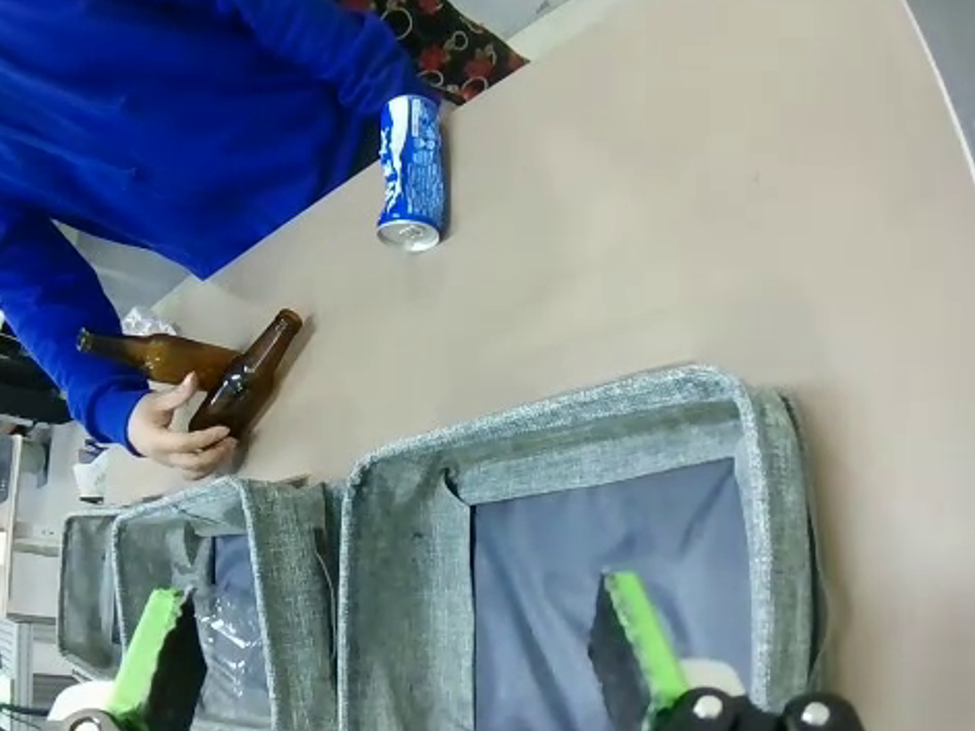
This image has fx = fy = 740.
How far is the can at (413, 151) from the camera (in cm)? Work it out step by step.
True span ≈ 13.3 cm
Opposite edges: (410, 251), (416, 96)
Span in the image = √((416 − 410)² + (251 − 96)²) = 155 px
Depth = focal length × true span / span in the image = 740 × 13.3 / 155 = 63.5 cm
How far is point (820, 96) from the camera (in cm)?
35.5
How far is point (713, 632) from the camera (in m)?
0.35
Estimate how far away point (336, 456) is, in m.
0.66
